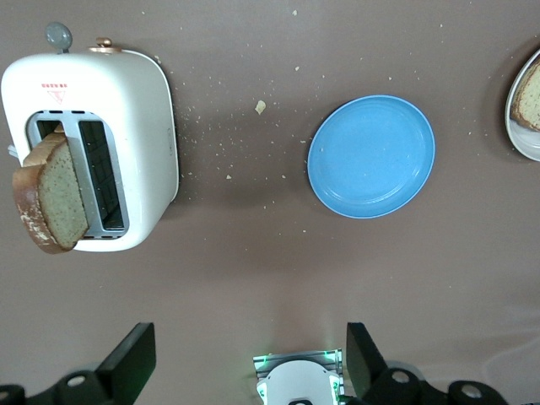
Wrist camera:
Determine if the toaster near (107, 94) is positioned left of the end effector. Format: JSON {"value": true}
What vertical offset, in the gripper frame, lies between the toaster and the gripper's approach axis (mm)? Format: JSON Count up as positive. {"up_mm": 158}
Operator question: is the slice near (45, 185) to the gripper's left in this view? Format: JSON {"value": true}
